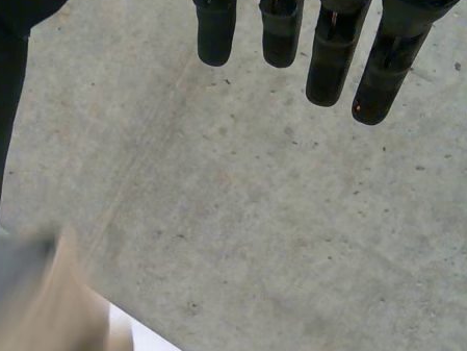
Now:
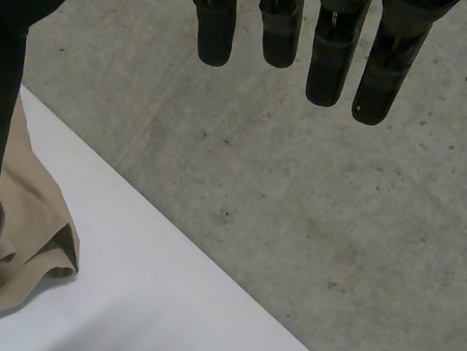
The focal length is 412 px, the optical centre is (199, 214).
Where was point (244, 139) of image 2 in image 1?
[198, 231]
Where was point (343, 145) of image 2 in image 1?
[290, 223]
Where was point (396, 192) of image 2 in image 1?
[347, 258]
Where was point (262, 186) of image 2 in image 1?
[223, 273]
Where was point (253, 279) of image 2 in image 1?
out of view
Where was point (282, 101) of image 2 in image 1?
[226, 191]
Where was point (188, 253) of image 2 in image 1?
out of view
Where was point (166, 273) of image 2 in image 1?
out of view
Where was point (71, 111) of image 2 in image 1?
[26, 229]
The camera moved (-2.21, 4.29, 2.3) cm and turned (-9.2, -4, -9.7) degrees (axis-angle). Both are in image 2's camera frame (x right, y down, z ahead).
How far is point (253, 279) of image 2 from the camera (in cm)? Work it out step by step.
Match in image 1: out of view, so can't triangulate
Estimated depth ≈ 68.5 cm
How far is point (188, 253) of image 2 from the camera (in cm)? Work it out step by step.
Match in image 1: out of view, so can't triangulate
Estimated depth ≈ 65.8 cm
